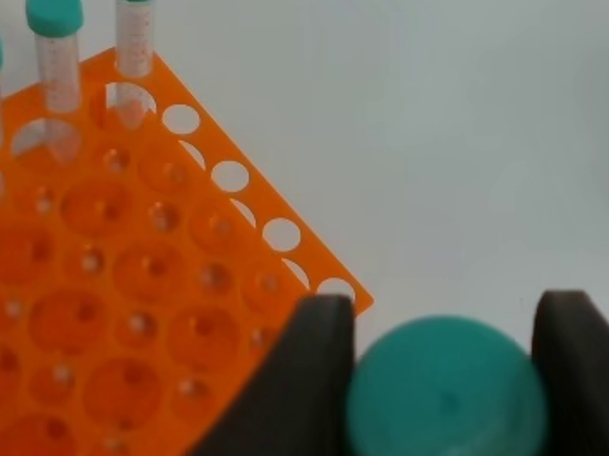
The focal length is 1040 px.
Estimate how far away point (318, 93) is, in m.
0.527
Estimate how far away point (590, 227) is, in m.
0.513
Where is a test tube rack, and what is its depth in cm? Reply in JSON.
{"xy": [71, 300], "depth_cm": 41.2}
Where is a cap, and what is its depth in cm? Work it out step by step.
Position in the image: (448, 420)
Endpoints: (347, 418), (548, 418)
Apparent span = 548 − 347 = 201 px
True span ≈ 2.1 cm
Distance = focal length × true span / apparent span = 1040 × 2.1 / 201 = 10.9 cm
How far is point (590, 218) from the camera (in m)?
0.515
